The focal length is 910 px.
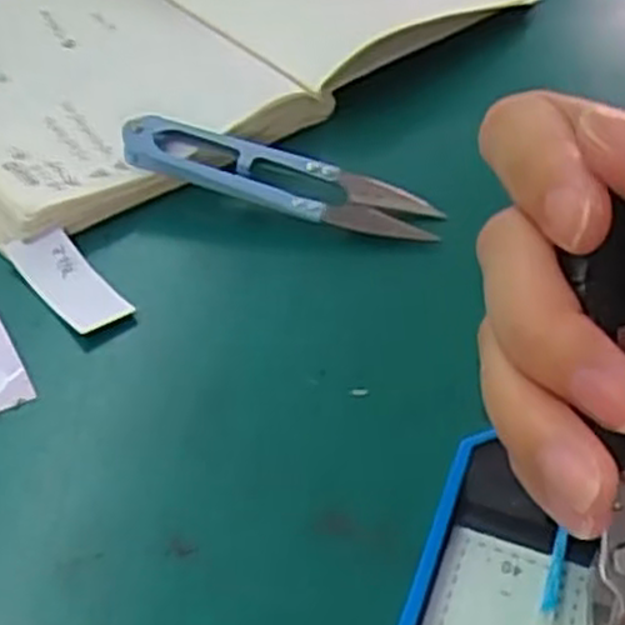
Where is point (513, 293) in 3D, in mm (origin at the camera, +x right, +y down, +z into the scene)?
(37, -3, 169)

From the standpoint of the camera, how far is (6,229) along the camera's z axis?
27.6cm

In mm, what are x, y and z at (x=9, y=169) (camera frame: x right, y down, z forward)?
(-98, -46, 290)

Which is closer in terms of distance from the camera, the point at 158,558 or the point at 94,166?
the point at 158,558

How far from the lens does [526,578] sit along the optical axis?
201 mm

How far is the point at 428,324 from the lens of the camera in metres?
0.26

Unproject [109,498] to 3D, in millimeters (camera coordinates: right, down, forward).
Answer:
(-50, 45, 217)

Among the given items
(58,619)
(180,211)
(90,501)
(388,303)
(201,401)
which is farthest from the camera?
(180,211)

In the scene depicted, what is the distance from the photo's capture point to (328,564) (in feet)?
0.68

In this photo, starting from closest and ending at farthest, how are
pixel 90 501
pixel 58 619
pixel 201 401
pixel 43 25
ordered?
pixel 58 619, pixel 90 501, pixel 201 401, pixel 43 25

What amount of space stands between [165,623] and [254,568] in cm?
2.4

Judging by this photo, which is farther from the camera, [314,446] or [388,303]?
[388,303]

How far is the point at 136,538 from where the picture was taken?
8.26 inches

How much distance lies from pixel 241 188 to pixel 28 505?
123 millimetres

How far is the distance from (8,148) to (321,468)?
156mm

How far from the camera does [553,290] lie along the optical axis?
168 mm

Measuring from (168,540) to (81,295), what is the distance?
0.09m

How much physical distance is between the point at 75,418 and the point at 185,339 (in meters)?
0.04

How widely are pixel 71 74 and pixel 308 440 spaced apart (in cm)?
17.1

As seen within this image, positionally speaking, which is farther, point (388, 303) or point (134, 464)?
point (388, 303)

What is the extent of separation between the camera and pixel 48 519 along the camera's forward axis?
0.694 ft

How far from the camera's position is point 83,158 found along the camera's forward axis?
0.30m

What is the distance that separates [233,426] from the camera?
0.777 ft
